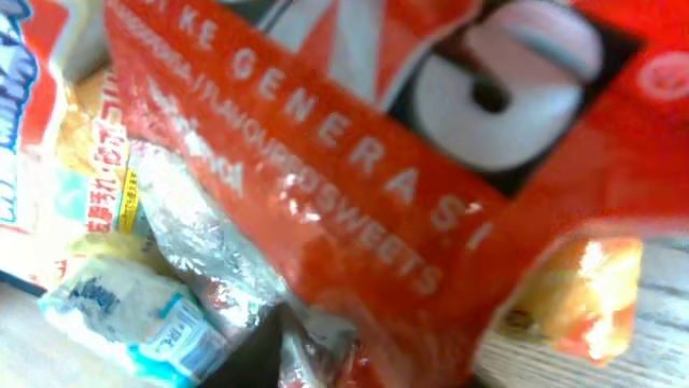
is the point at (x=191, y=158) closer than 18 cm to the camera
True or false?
true

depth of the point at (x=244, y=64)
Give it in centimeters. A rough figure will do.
I'd say 7 cm.

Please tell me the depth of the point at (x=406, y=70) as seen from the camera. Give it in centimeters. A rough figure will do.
It's 6 cm away.

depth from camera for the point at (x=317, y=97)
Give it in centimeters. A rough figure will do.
It's 6 cm away.

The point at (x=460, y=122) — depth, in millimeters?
62 mm from the camera.

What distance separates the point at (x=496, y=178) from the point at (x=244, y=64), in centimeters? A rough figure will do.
~5 cm

